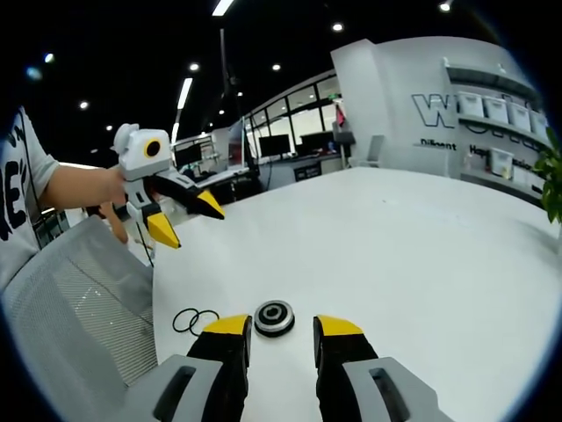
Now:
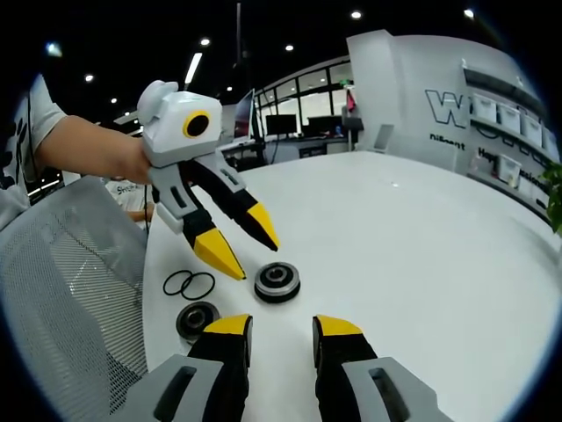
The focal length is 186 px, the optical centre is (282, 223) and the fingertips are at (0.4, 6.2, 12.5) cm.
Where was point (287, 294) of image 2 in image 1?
[283, 329]
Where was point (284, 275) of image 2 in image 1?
[280, 313]
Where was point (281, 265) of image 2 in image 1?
[276, 304]
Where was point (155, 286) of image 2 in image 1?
[164, 318]
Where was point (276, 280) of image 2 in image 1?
[272, 318]
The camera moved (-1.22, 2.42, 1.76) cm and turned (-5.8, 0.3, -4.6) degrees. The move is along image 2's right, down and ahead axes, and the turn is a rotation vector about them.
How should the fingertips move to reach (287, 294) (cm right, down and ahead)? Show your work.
In image 1: (283, 329)
Lens distortion: too large to triangulate
Depth ≈ 15.5 cm
Right of the camera ≈ 0.4 cm
Down from the camera ≈ 6.2 cm
From the fingertips = (right, down, depth) − fingertips = (0.4, 6.2, 15.5) − (0.4, 6.2, 12.5) = (0.0, 0.0, 3.0) cm
Would the fingertips close on that exact spot? no
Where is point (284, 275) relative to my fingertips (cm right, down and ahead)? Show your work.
In image 1: (280, 313)
Lens distortion: too large to triangulate
Depth ≈ 16.6 cm
Right of the camera = (x − centre x) × depth ÷ focal length = (284 − 282) × 16.6 ÷ 186 = 0.2 cm
Down from the camera = (y − centre y) × depth ÷ focal length = (275 − 223) × 16.6 ÷ 186 = 4.6 cm
From the fingertips = (right, down, depth) − fingertips = (0.2, 4.6, 16.6) − (0.4, 6.2, 12.5) = (-0.2, -1.6, 4.1) cm
Would the fingertips close on that exact spot? no
